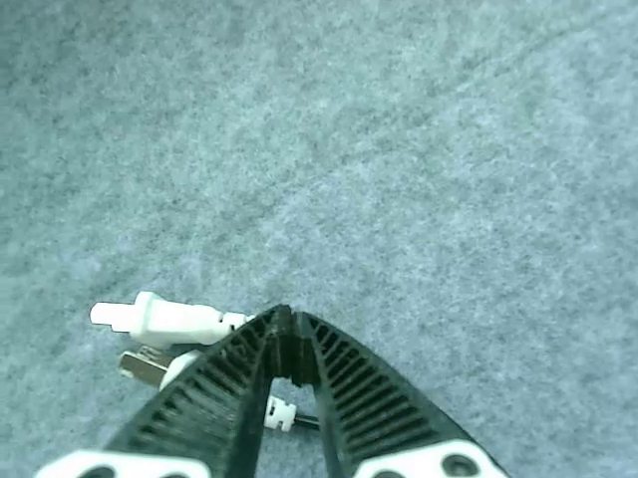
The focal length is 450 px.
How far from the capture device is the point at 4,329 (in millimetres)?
181

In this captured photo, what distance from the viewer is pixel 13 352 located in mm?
177

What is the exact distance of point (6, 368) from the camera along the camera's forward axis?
0.176 metres
